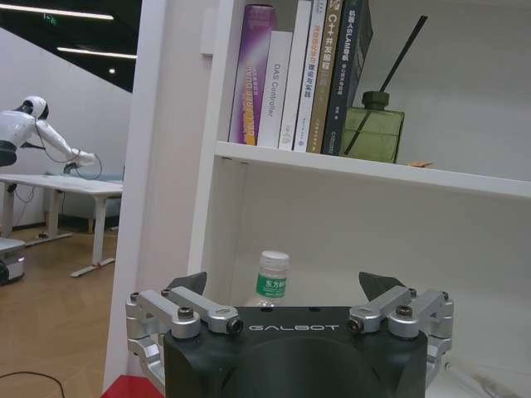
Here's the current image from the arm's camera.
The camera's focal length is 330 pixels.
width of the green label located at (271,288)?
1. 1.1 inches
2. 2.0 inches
1.

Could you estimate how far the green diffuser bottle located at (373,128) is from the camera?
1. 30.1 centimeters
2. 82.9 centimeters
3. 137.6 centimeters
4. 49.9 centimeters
4.

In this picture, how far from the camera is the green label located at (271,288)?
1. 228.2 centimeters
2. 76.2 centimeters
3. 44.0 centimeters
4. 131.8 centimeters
3.

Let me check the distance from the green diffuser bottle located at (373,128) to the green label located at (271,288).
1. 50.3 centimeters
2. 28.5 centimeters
2.

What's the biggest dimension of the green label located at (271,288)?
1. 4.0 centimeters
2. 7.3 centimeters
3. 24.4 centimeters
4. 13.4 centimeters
1.

